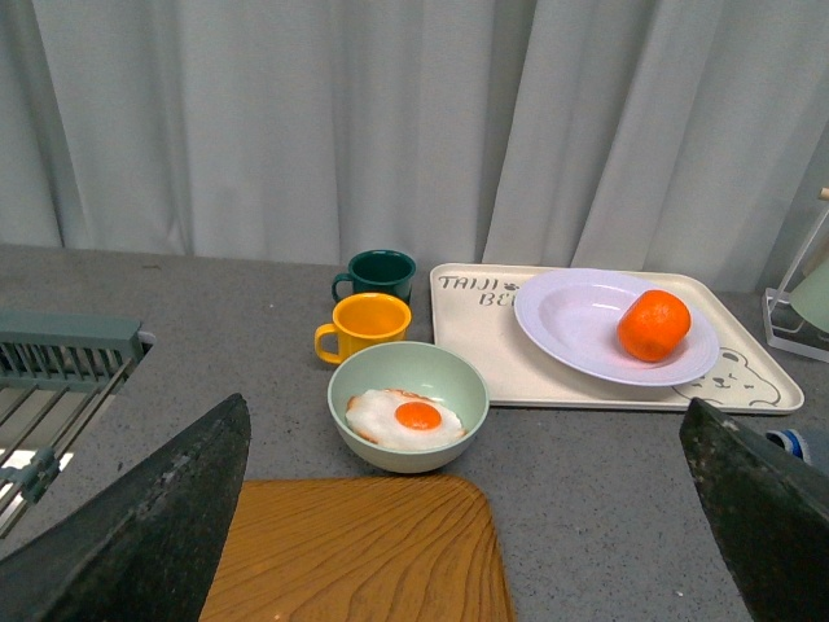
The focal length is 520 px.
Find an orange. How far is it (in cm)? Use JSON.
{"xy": [654, 324], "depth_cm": 53.6}
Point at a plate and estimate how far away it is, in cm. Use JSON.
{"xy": [571, 307], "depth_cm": 66.4}
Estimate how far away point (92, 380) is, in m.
0.593
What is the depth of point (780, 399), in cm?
54.1
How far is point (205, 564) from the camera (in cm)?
8.3
